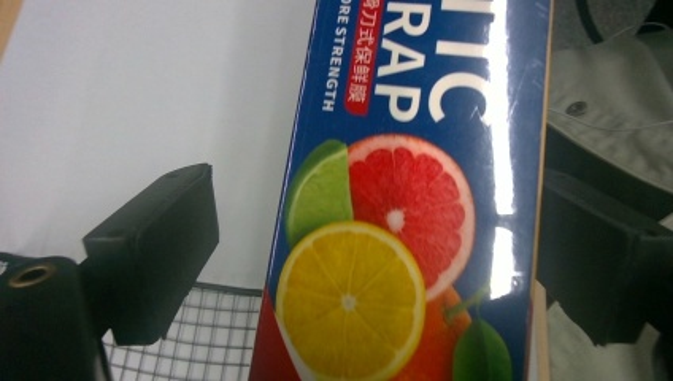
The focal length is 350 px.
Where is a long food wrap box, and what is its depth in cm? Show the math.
Pixel: (396, 302)
Opposite edges: (286, 182), (538, 198)
Size in pixels = sqrt((538 - 286)^2 + (198 - 182)^2) = 253 px
Physical size: about 5.7 cm
Depth = focal length * physical size / size in pixels = 350 * 5.7 / 253 = 7.9 cm
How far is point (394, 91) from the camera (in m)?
0.082
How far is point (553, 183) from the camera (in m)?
0.083
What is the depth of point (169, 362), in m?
0.257
